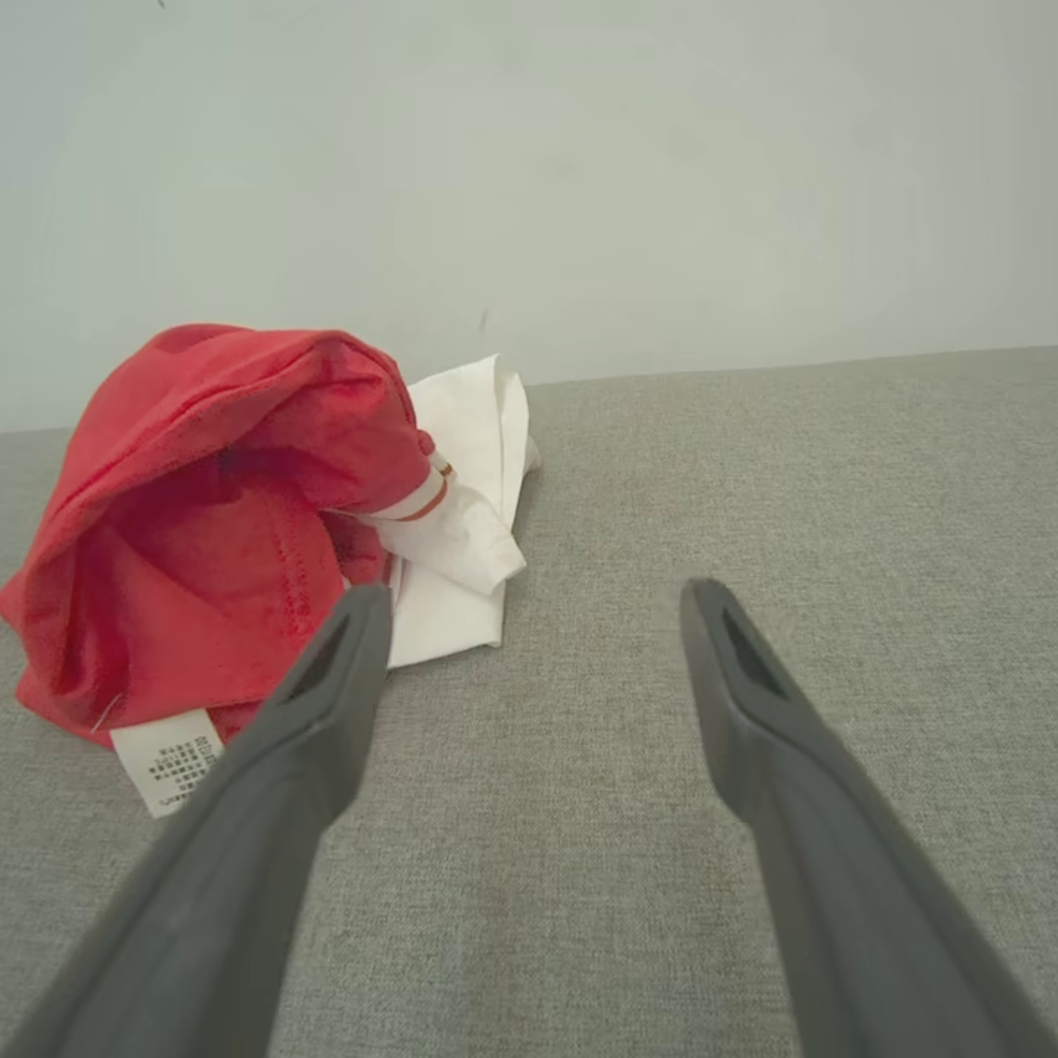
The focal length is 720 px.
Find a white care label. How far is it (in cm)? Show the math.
Pixel: (166, 747)
Opposite edges: (130, 777), (217, 733)
Size in the image = √((217 - 130)² + (777 - 733)²) = 97 px
True size ≈ 2.6 cm
Distance from the camera = focal length · true size / size in the image = 720 · 2.6 / 97 = 19.3 cm
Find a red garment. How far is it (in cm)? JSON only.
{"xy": [250, 435], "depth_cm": 19.1}
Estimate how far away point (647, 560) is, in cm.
27.7
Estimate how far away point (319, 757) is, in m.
0.083
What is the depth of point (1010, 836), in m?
0.179
